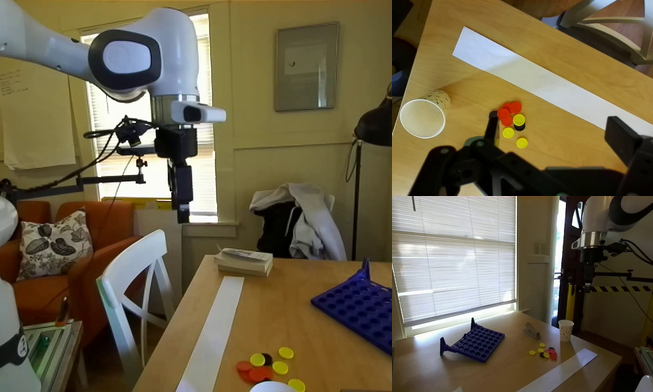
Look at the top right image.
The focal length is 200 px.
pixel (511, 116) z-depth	21 inches
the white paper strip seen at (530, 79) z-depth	20 inches
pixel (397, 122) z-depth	20 inches
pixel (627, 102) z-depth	22 inches
